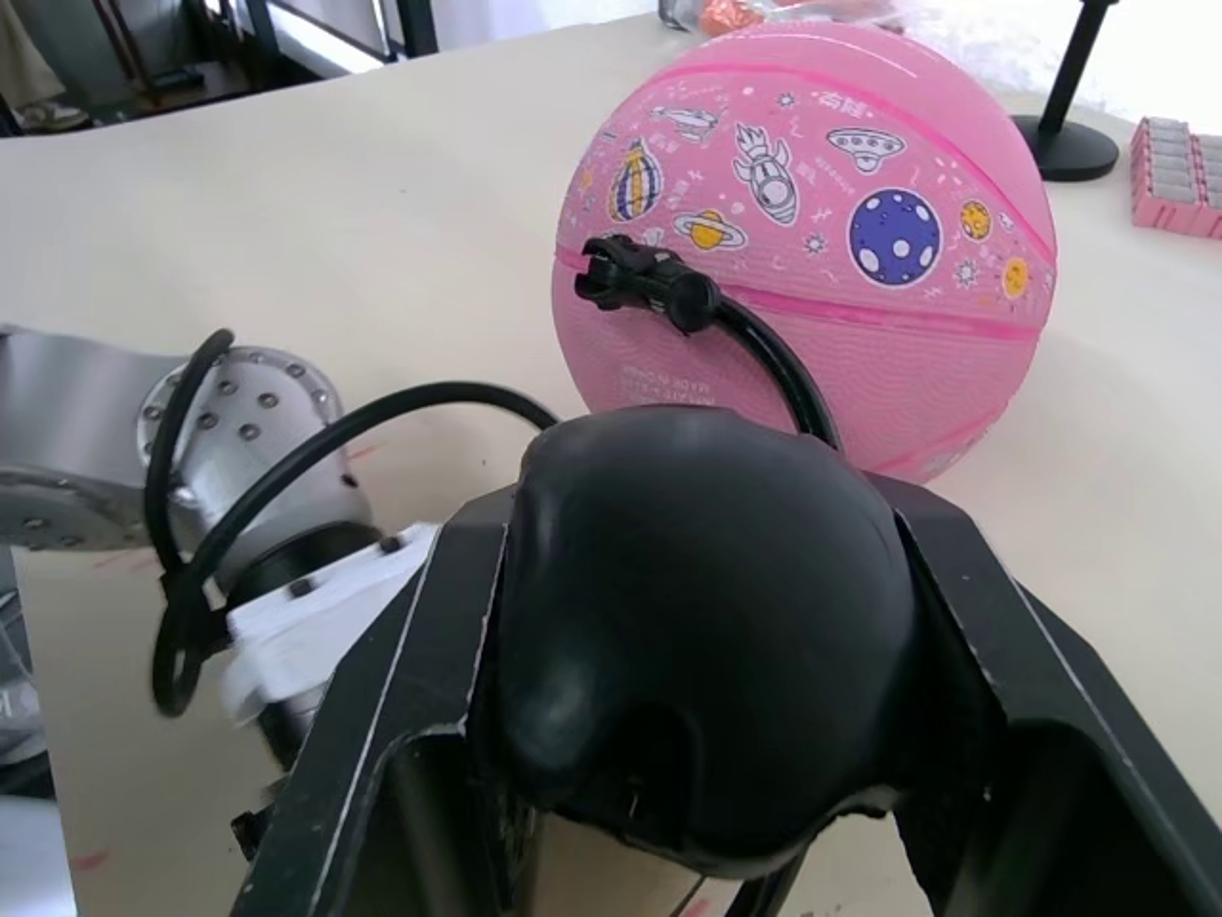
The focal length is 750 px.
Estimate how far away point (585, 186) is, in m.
0.237
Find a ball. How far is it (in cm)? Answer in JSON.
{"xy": [825, 167], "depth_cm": 20.0}
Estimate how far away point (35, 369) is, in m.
0.214
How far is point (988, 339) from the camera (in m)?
0.215
